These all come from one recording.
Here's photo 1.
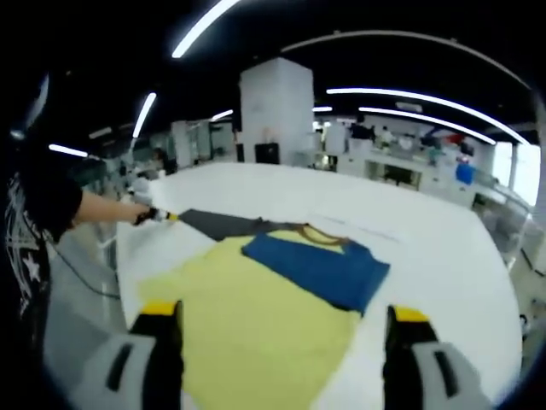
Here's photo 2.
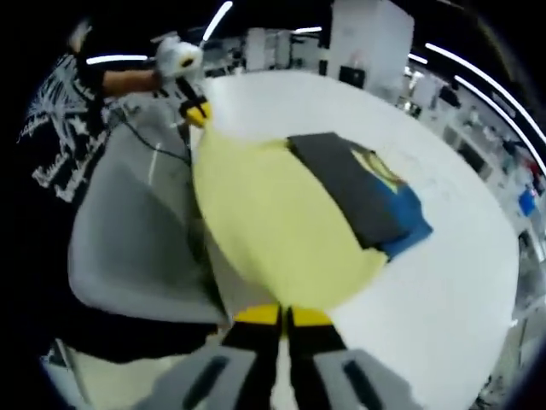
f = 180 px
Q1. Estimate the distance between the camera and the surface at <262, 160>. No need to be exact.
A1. roughly 33 centimeters

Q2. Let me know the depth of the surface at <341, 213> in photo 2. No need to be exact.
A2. roughly 26 centimeters

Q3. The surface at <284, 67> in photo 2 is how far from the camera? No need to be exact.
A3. roughly 405 centimeters

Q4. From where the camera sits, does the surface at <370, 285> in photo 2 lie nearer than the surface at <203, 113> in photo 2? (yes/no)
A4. yes

